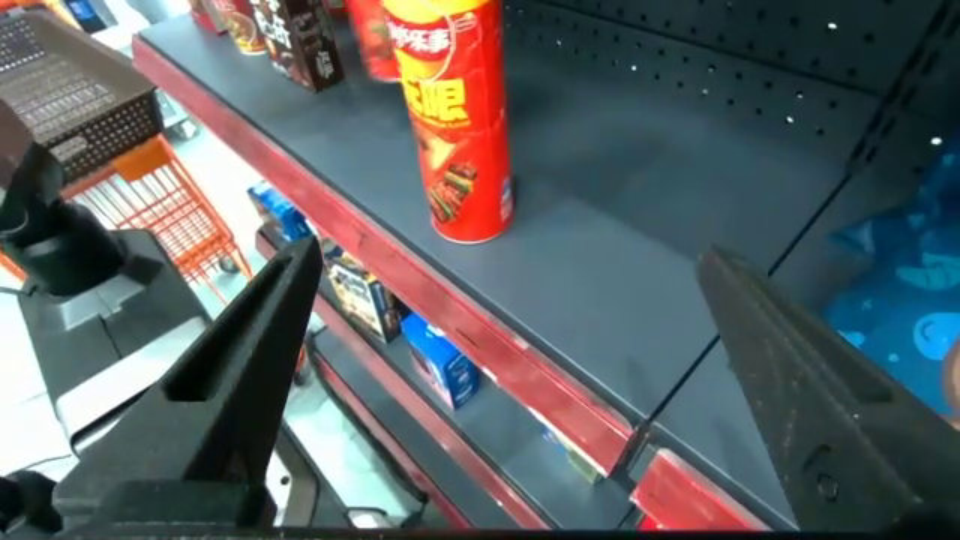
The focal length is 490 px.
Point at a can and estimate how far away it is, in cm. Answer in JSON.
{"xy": [444, 30], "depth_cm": 25.2}
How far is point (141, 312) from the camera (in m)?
0.507
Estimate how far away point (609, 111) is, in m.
0.465
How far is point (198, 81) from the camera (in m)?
0.607
